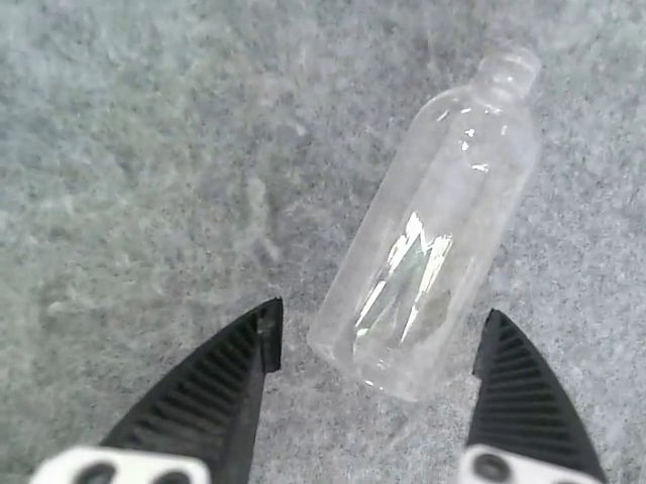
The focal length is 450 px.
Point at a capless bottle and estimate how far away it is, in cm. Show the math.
Position in the image: (433, 232)
Opposite edges: (361, 381), (517, 46)
Size in pixels = √((517 − 361)² + (381 − 46)²) = 370 px
Actual size ≈ 14.0 cm
Distance from the camera = focal length × actual size / size in pixels = 450 × 14.0 / 370 = 17.0 cm
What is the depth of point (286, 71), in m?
0.148
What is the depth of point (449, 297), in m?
0.180
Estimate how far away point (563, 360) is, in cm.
20.4
